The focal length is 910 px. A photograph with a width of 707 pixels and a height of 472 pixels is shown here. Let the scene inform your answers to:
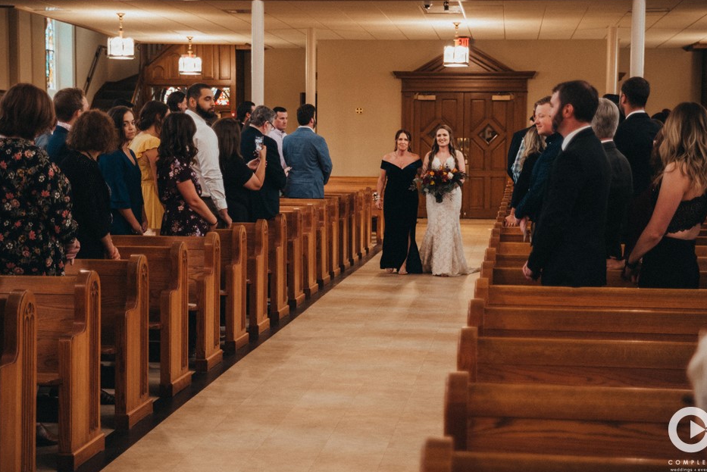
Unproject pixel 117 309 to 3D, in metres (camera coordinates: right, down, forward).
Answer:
(-1.11, 0.35, 4.31)

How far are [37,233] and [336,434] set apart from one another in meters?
1.62

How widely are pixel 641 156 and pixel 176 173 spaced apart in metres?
2.88

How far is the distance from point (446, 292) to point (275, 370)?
11.0 feet

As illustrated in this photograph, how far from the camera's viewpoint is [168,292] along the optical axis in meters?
4.82

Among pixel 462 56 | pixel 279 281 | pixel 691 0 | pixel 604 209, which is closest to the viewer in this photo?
pixel 604 209

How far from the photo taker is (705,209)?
401cm

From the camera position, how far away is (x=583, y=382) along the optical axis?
2.71 m

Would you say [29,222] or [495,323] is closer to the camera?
[495,323]

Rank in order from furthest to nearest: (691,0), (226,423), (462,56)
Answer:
(462,56)
(691,0)
(226,423)

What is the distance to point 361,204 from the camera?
1093 cm

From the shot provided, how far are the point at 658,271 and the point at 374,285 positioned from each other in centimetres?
495

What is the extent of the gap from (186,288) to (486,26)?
1033cm

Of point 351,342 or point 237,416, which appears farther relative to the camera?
point 351,342

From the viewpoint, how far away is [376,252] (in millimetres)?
11671

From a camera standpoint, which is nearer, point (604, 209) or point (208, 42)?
point (604, 209)

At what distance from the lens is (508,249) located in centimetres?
529

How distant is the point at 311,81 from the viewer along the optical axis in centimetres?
1407

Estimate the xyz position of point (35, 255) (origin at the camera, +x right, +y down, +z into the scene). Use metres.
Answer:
(-1.37, 0.09, 3.95)

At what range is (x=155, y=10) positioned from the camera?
1259cm

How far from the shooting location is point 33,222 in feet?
12.9

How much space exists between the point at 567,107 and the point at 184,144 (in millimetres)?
2757

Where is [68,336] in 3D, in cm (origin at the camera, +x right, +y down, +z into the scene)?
(-115, 41, 370)
